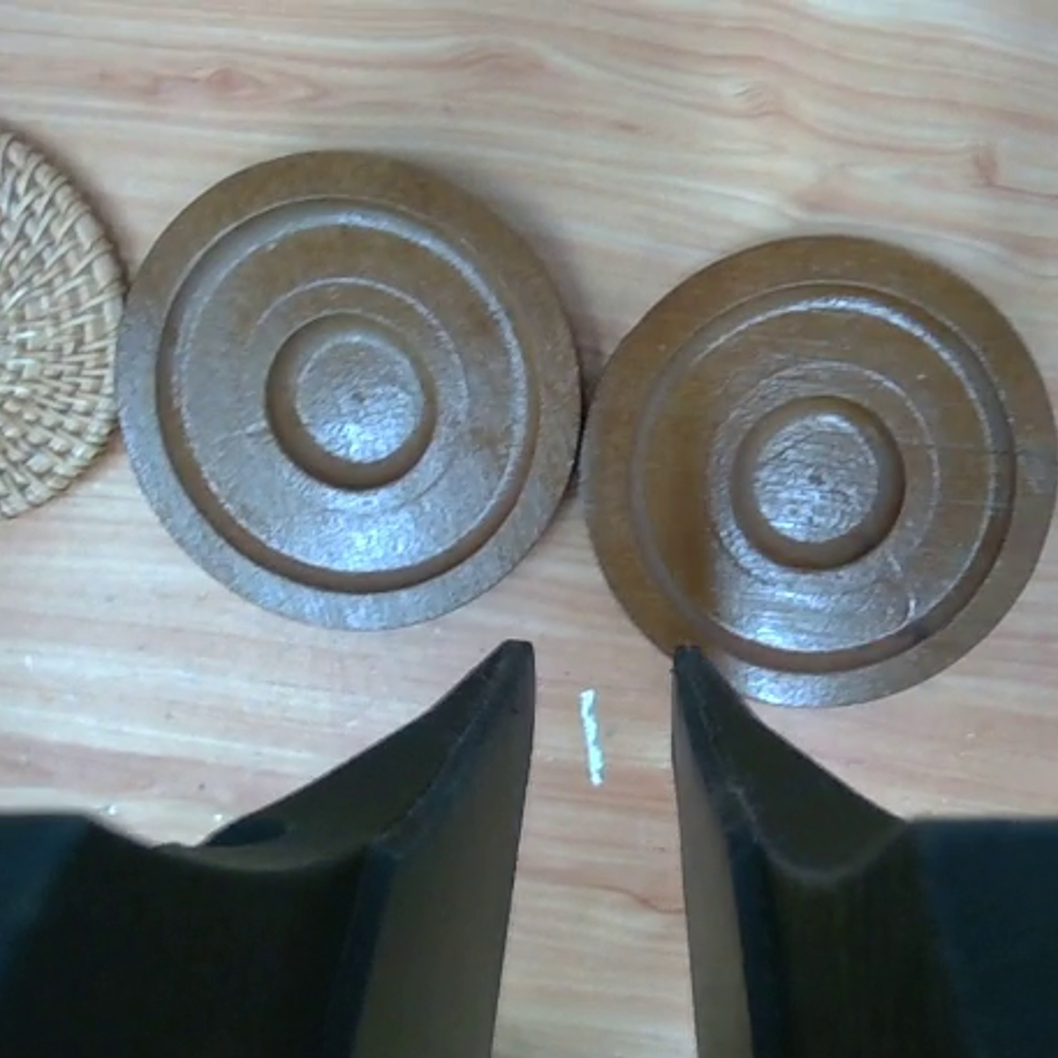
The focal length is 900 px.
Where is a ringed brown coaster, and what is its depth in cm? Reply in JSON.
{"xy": [818, 468], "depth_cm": 21.0}
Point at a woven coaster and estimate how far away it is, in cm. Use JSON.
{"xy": [10, 260], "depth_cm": 20.8}
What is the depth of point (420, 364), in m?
0.208
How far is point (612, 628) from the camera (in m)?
0.227
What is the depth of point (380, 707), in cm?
23.3
